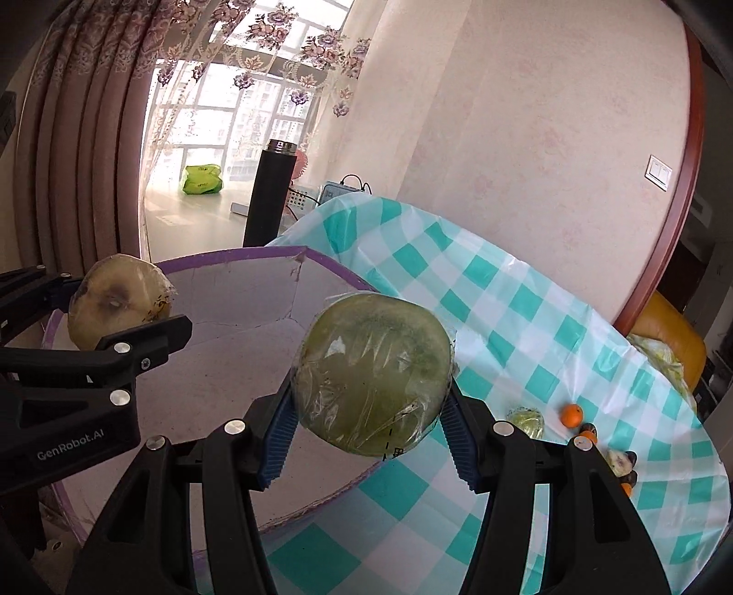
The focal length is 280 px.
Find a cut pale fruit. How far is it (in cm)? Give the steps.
Position in the image: (375, 360)
Opposite edges: (301, 348), (443, 400)
Apparent size = √((443 − 301)² + (400 − 348)²) = 151 px
Physical size ≈ 5.7 cm
Distance from the camera = focal length × physical size ÷ apparent size = 280 × 5.7 ÷ 151 = 10.6 cm
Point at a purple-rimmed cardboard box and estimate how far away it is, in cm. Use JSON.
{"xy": [250, 302], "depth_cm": 34.2}
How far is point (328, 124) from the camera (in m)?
0.95
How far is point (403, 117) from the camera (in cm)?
77.0
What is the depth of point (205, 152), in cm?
90.5
